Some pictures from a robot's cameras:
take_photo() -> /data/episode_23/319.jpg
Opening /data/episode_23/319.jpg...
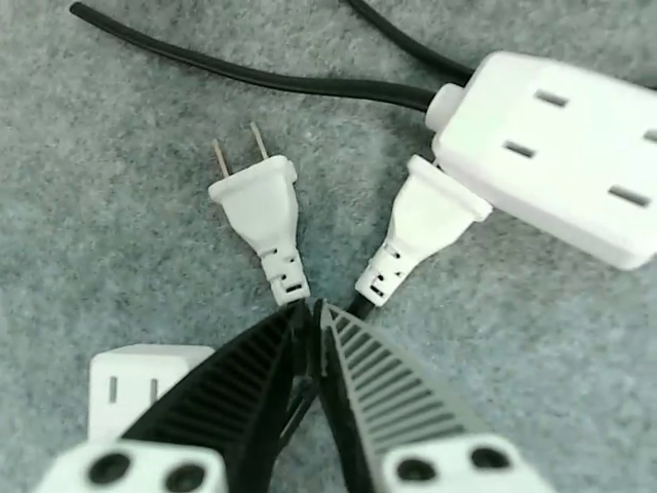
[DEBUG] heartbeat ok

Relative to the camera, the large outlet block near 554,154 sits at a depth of ten centimetres.
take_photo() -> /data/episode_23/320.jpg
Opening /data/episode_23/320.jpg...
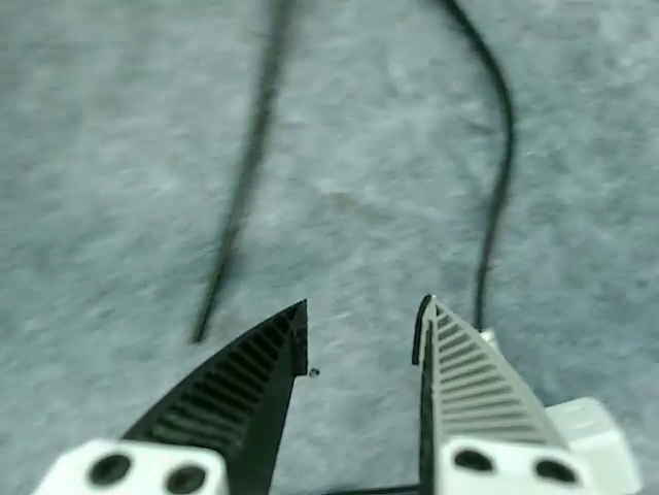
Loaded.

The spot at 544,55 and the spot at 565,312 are eight centimetres apart.
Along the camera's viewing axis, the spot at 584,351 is sixteen centimetres out.
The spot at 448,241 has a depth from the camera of fifteen centimetres.
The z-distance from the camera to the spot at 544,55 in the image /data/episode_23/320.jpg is fourteen centimetres.
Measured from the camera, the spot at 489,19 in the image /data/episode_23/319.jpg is fourteen centimetres away.
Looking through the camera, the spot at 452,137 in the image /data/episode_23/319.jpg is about twelve centimetres away.
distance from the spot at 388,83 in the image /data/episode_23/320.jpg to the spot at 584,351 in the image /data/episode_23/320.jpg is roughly eleven centimetres
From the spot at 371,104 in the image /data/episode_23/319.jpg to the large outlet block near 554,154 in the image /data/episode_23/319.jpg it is six centimetres.
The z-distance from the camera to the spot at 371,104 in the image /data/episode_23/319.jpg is fifteen centimetres.
